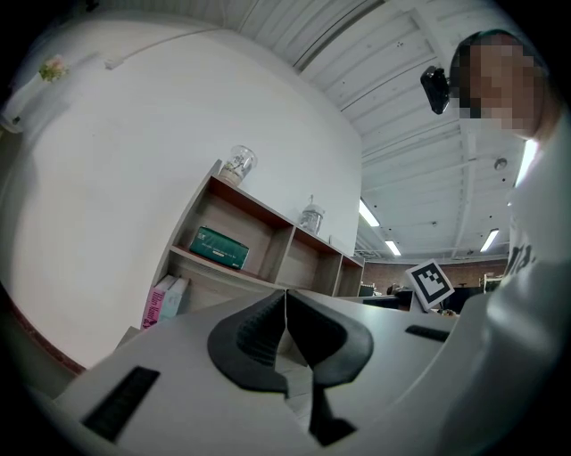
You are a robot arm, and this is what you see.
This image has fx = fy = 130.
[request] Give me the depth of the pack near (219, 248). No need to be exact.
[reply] 35cm
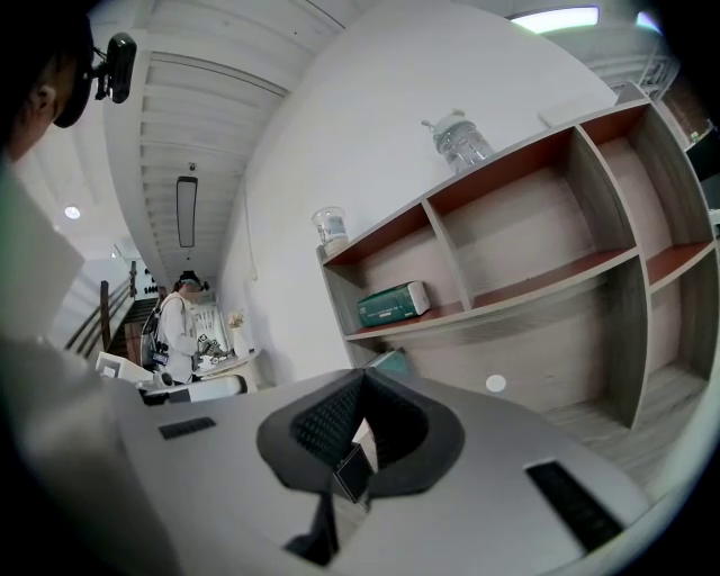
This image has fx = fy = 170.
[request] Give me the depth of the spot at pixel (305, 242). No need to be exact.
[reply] 74cm
